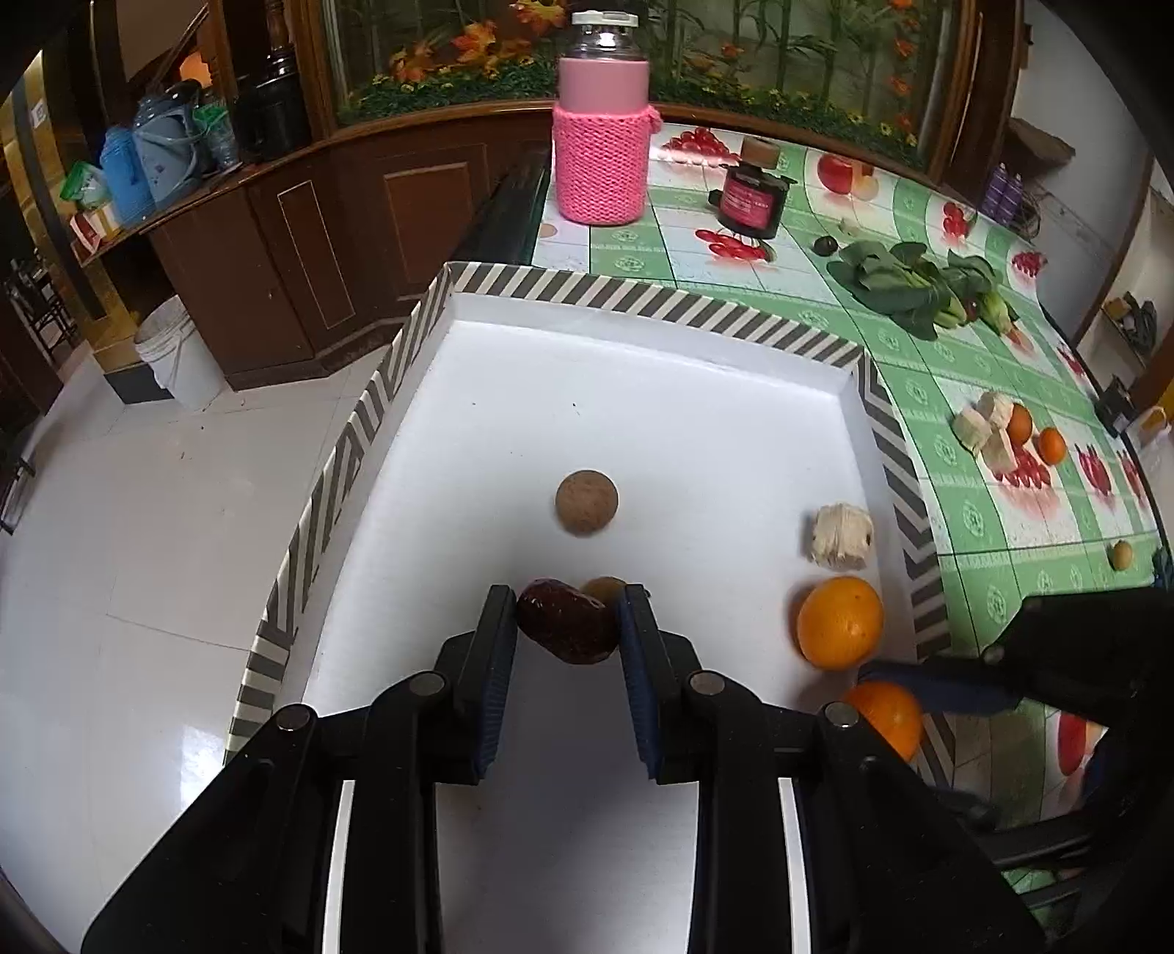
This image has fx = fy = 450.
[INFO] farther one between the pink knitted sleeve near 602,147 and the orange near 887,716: pink knitted sleeve
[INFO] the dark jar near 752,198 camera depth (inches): 12
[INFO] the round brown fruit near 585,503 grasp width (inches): 1
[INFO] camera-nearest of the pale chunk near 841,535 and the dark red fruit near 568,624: dark red fruit
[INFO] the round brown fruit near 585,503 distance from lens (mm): 153
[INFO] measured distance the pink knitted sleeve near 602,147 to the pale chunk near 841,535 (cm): 30
